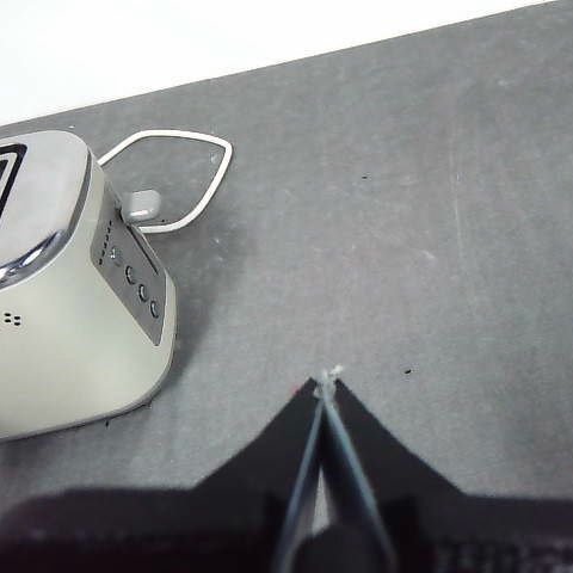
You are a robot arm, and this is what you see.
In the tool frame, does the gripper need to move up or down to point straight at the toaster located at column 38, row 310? Down.
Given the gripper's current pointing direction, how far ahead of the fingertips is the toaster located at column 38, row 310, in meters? 0.185 m.
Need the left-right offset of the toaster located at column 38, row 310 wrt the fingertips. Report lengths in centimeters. 17.7 cm left.
